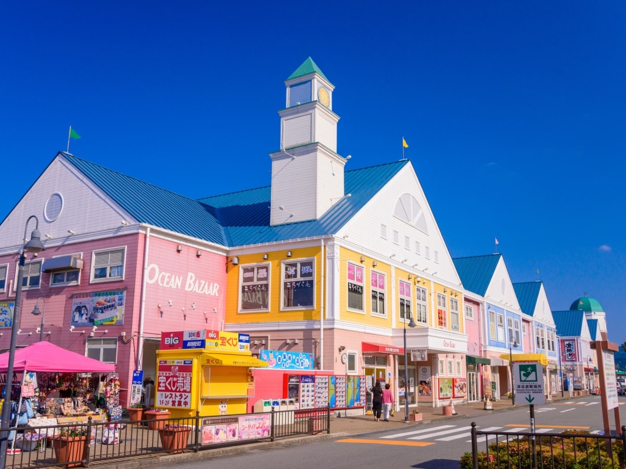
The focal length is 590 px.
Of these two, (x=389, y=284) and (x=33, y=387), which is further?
(x=389, y=284)

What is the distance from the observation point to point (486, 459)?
36.0 feet

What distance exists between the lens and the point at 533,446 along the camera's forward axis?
33.2 feet

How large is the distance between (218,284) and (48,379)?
36.6 feet

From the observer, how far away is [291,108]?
3311 centimetres

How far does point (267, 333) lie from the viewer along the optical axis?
2926cm

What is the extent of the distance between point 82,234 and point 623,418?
90.3ft

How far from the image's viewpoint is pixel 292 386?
2433 centimetres

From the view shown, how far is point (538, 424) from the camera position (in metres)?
24.9

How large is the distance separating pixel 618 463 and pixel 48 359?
15370 mm

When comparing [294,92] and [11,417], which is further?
[294,92]

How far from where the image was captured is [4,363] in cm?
1753

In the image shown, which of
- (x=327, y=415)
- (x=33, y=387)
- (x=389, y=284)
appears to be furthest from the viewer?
(x=389, y=284)

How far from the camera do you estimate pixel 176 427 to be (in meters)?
14.9

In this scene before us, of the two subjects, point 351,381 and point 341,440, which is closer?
point 341,440

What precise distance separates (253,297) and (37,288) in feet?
35.8

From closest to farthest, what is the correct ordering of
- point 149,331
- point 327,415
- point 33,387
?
point 33,387 < point 327,415 < point 149,331

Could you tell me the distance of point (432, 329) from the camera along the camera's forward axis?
105ft

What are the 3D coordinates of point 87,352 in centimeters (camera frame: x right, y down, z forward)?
(-1032, 540, 2667)

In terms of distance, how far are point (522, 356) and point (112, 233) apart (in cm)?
3769

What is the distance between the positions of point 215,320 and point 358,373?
25.6ft

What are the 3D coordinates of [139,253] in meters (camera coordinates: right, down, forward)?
(-7.80, 0.86, 26.38)

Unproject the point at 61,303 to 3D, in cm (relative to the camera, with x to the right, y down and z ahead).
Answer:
(-1222, 335, 2833)
